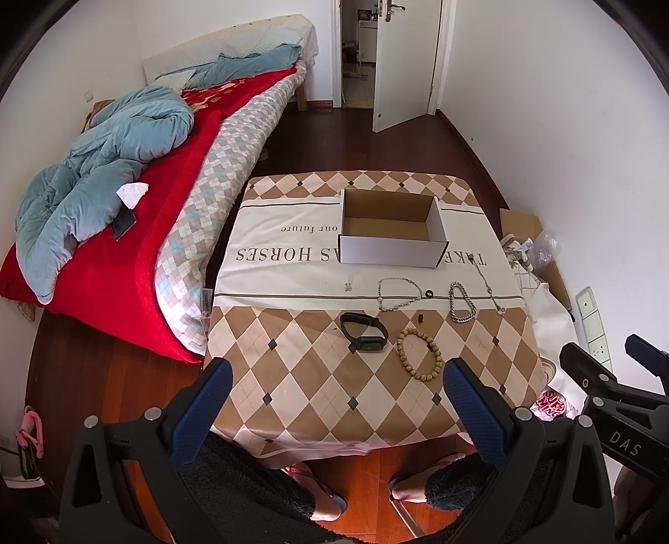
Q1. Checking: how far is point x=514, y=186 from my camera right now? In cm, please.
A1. 102 centimetres

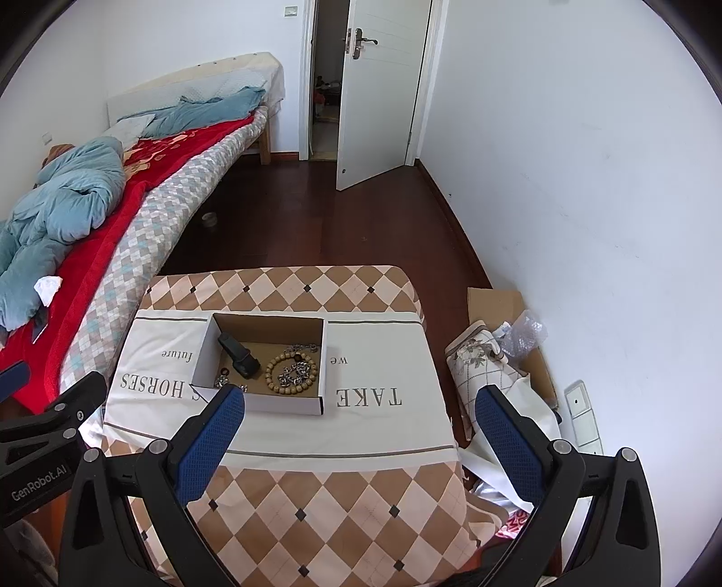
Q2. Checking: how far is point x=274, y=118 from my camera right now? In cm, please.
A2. 170 centimetres

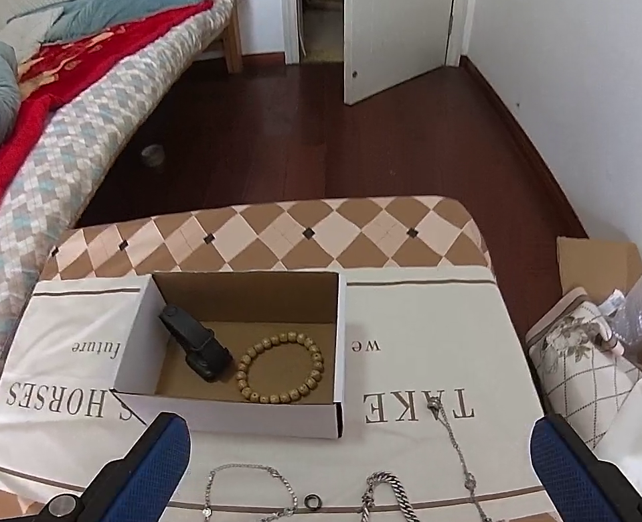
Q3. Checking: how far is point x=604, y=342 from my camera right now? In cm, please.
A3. 63 centimetres

